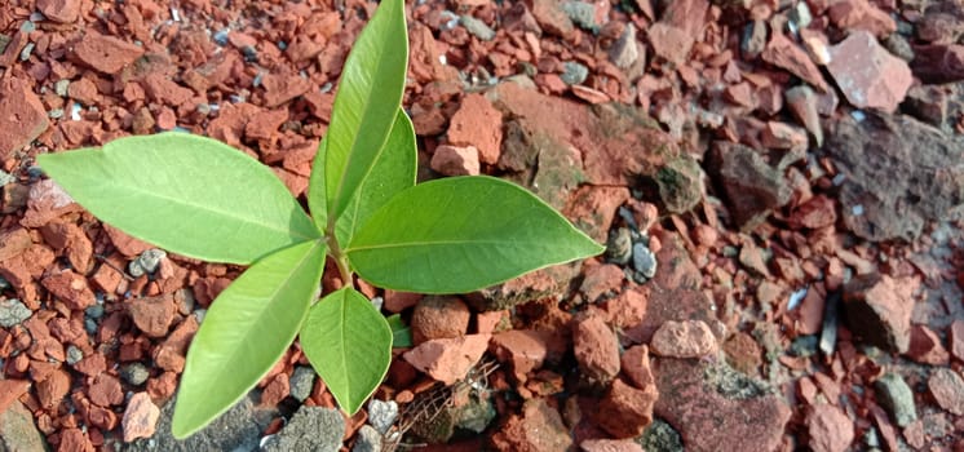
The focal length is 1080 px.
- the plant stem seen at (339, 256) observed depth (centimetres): 26.2
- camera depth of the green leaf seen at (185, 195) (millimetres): 229
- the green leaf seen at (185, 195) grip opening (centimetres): 2.4
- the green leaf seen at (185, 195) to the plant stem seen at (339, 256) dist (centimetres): 4.6
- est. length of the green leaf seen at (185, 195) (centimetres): 6.1
